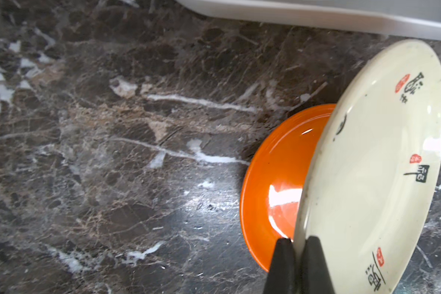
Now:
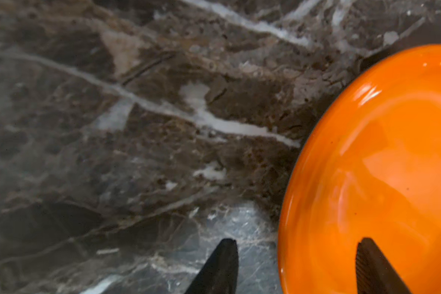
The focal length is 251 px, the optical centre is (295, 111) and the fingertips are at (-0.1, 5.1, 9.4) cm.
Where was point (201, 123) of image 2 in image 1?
[199, 159]
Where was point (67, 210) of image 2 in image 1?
[138, 207]
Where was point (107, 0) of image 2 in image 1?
[150, 108]
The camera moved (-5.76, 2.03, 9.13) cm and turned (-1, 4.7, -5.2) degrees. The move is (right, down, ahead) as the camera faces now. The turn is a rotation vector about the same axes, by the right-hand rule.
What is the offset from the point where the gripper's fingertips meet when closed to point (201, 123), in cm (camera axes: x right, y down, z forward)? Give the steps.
Same point in image 1: (199, 159)
Lens distortion: small
Without the rotation = (199, 159) rotated by (1, -4.7, 5.2) degrees = (171, 146)
Parallax in x = 171 - 201 = -30 px
Pixels from centre = 171 - 295 = -124 px
Depth = (focal length · move right - pixels from centre · move ahead) / parallax = (251 · (-5.76) - (-124) · 9.13) / (-30) = (-1445.76 - (-1132.12)) / (-30) = -313.64 / (-30) = 10.5 cm
Right of the camera = (x - centre x) · depth / focal length = (201 - 295) · 10.5 / 251 = -3.9 cm
Down from the camera = (y - centre y) · depth / focal length = (123 - 111) · 10.5 / 251 = 0.5 cm
From the fingertips = (right, down, depth) - fingertips = (-3.9, 0.5, 10.5) - (-0.1, 5.1, 9.4) = (-3.8, -4.6, 1.1) cm
Between the fingers? no
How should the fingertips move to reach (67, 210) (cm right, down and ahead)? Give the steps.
Same point in image 1: (138, 207)
Lens distortion: small
Without the rotation = (138, 207) rotated by (1, -4.7, 5.2) degrees = (100, 191)
Parallax in x = 100 - 67 = 33 px
Pixels from centre = 100 - 295 = -195 px
Depth = (focal length · move right - pixels from centre · move ahead) / parallax = (251 · (-5.76) - (-195) · 9.13) / 33 = (-1445.76 - (-1780.35)) / 33 = 334.59 / 33 = 10.1 cm
Right of the camera ≈ -9.2 cm
Down from the camera ≈ 3.7 cm
From the fingertips = (right, down, depth) - fingertips = (-9.2, 3.7, 10.1) - (-0.1, 5.1, 9.4) = (-9.1, -1.4, 0.7) cm
Between the fingers? no
